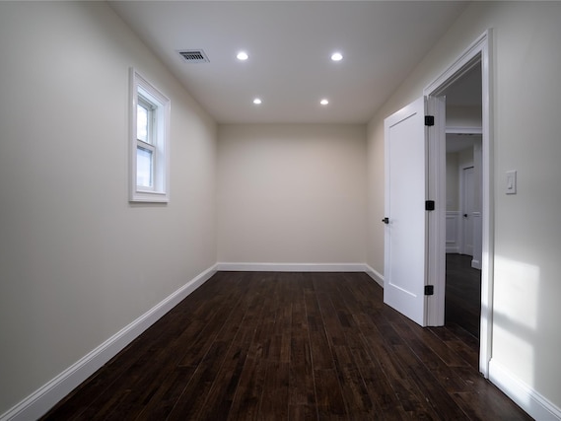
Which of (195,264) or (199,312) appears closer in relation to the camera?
(199,312)

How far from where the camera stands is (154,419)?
1.33 m

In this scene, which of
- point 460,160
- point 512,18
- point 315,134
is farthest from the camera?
point 460,160

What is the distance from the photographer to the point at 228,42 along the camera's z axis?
7.47 ft

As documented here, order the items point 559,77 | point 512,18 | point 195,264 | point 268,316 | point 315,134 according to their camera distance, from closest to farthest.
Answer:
point 559,77 < point 512,18 < point 268,316 < point 195,264 < point 315,134

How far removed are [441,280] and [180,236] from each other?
2.75 m

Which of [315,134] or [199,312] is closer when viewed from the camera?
[199,312]

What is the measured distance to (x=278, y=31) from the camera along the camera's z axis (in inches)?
83.3

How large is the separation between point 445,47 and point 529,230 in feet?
5.34

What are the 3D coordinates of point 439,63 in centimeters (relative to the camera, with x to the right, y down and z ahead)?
(135, -124, 220)

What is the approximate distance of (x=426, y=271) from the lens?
7.78 ft

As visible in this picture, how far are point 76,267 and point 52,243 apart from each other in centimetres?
23

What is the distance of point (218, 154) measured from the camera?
4581mm

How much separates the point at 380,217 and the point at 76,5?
3.62m

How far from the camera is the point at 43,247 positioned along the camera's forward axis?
143 centimetres

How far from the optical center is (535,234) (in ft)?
4.23

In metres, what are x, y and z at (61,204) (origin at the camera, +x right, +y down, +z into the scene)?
(-1.22, -0.03, 1.53)

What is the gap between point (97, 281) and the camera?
1.80 m

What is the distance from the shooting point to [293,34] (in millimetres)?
2150

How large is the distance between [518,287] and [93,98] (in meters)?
2.79

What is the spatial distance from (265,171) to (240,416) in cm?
362

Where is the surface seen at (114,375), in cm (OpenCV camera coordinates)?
(-104, 103, 171)

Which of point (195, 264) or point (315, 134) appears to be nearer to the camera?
point (195, 264)
